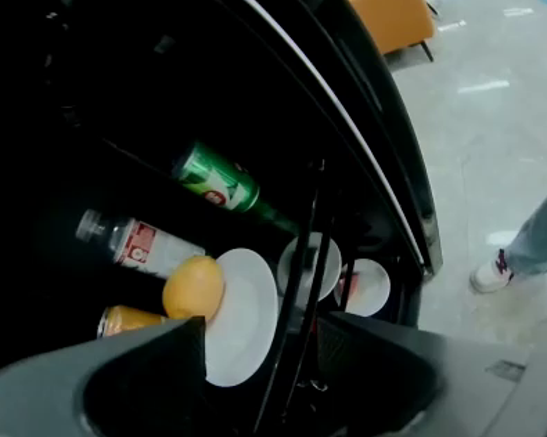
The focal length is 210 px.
Checking: how far is the drink bottle located at column 139, row 244 from my camera right now? (in inches) Roughly is fine. Just the number.

9

The surface at column 191, row 266 vs the surface at column 423, row 227, which is nearer the lens?

surface at column 191, row 266

Could you estimate how far the orange located at column 193, row 288 is from the camera? (in inches) Roughly is fine. Just the number.

8

Based on this photo, what's the distance between the surface at column 274, row 44 and the surface at column 191, row 266? (in inches) Roughly is fine. Just the number.

9

